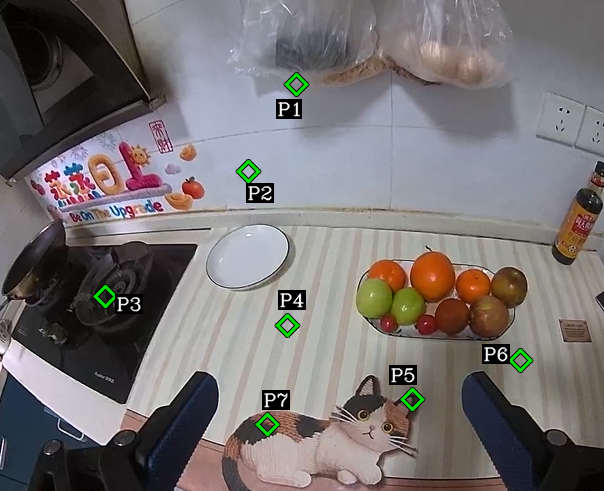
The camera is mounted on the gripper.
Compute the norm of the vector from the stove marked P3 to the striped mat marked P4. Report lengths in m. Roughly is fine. 0.47m
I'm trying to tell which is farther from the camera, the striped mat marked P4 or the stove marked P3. The stove
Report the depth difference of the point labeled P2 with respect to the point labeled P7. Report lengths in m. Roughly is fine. 0.23m
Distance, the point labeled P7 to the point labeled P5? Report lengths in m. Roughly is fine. 0.22m
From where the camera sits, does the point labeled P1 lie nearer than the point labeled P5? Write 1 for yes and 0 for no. 0
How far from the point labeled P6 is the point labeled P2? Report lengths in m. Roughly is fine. 0.62m
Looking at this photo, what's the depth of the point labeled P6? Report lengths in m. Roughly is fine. 0.36m
